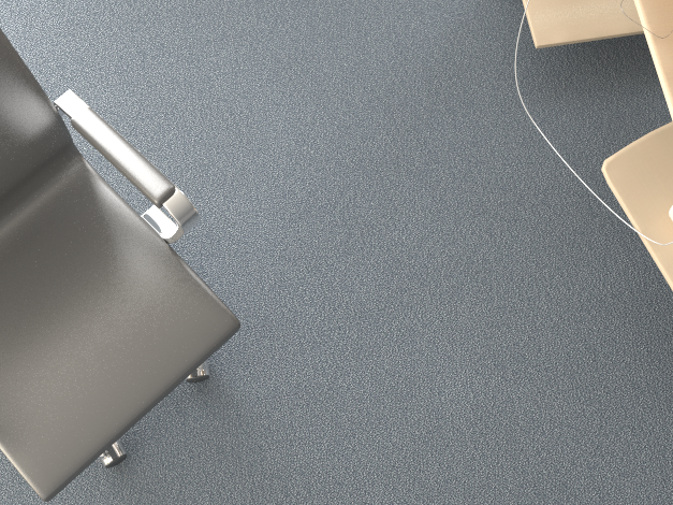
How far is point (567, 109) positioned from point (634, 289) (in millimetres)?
511

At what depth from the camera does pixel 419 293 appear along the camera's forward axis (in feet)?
7.82

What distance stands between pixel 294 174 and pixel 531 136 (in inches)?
24.8

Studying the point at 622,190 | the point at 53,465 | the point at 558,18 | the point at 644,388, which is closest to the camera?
the point at 53,465

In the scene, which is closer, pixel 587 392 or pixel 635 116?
pixel 587 392

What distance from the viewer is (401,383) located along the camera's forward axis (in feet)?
7.59

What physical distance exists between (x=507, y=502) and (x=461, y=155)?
0.87 meters

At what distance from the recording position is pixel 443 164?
2.50 m

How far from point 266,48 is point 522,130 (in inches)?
28.4

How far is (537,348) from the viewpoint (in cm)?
235

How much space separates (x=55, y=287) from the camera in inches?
72.0

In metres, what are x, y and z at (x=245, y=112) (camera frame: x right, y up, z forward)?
(-0.25, 0.38, 2.54)

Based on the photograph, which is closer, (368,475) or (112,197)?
(112,197)

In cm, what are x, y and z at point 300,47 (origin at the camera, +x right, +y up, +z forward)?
(-10, 56, 260)

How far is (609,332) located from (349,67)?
0.96 meters

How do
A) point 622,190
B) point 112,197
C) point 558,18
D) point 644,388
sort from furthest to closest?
point 558,18, point 644,388, point 622,190, point 112,197

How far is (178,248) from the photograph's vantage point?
241 cm

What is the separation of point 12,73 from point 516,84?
52.5 inches

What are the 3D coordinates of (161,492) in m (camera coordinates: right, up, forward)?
(-0.41, -0.56, 2.22)

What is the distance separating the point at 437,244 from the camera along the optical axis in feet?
7.96

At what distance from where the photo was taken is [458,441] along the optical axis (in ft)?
7.45

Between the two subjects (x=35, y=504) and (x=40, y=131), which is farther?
(x=35, y=504)

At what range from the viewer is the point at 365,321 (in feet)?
7.74
